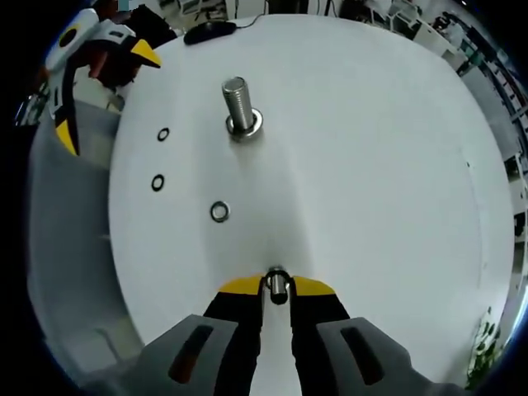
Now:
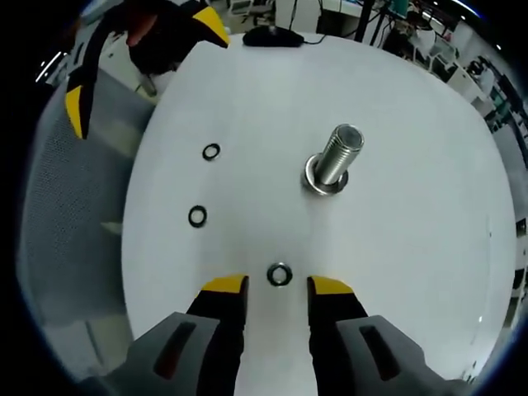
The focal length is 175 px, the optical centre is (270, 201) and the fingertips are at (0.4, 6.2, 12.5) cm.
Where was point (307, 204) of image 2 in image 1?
[235, 152]
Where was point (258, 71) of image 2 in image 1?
[198, 62]
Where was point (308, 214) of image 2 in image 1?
[237, 159]
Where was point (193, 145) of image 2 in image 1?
[151, 134]
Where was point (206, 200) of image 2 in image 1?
[163, 170]
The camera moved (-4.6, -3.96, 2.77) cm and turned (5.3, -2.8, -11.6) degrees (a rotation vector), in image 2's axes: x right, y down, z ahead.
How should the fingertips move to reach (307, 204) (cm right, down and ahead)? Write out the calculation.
In image 1: (235, 152)
Lens distortion: small
Corrected for the turn = (235, 152) rotated by (-5.3, 2.8, 11.6) degrees = (253, 164)
Shift in x = 253 - 307 = -54 px
Pixels from centre = 253 - 270 = -17 px
Depth = (focal length * move right - pixels from centre * move ahead) / shift = (175 * (-4.6) - (-17) * 2.77) / (-54) = (-805 - (-47.09)) / (-54) = -757.91 / (-54) = 14.0 cm
Right of the camera = (x - centre x) * depth / focal length = (307 - 270) * 14.0 / 175 = 3.0 cm
Down from the camera = (y - centre y) * depth / focal length = (204 - 201) * 14.0 / 175 = 0.2 cm
Offset = (right, down, depth) - fingertips = (3.0, 0.2, 14.0) - (0.4, 6.2, 12.5) = (2.6, -6.0, 1.5) cm
Between the fingers? no
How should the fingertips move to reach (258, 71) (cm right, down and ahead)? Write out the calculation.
In image 1: (198, 62)
Lens distortion: too large to triangulate
Estimated depth: about 19.6 cm
Right of the camera: about -1.6 cm
Down from the camera: about -18.3 cm
Offset = (right, down, depth) - fingertips = (-1.6, -18.3, 19.6) - (0.4, 6.2, 12.5) = (-2.0, -24.5, 7.1) cm
Between the fingers? no
